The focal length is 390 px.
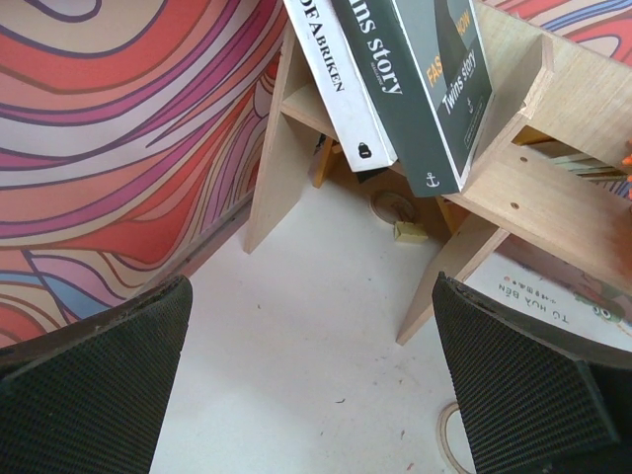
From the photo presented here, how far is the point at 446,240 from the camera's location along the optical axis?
68.5 centimetres

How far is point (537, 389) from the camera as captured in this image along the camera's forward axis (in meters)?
0.08

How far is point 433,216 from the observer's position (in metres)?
0.71

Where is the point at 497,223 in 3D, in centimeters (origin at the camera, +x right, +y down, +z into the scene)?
(16.6, -1.2, 35.4)

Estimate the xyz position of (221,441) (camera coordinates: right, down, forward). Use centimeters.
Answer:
(-9.7, 21.2, 39.7)

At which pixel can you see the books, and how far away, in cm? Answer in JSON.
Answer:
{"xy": [415, 79], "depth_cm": 26.3}

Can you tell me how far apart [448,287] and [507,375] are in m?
0.04

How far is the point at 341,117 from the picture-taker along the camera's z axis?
0.30 m

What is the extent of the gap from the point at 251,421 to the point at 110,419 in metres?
0.36

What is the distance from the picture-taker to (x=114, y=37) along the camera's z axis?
302 millimetres

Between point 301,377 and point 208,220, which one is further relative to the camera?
point 208,220

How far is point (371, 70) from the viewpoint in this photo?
0.885 ft

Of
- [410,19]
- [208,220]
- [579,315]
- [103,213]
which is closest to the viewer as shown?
[410,19]

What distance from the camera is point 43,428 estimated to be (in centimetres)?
6.9

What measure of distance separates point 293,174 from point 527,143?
0.966 ft

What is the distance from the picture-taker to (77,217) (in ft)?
1.22

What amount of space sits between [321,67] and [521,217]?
0.22 meters

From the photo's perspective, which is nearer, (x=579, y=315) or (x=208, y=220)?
(x=579, y=315)
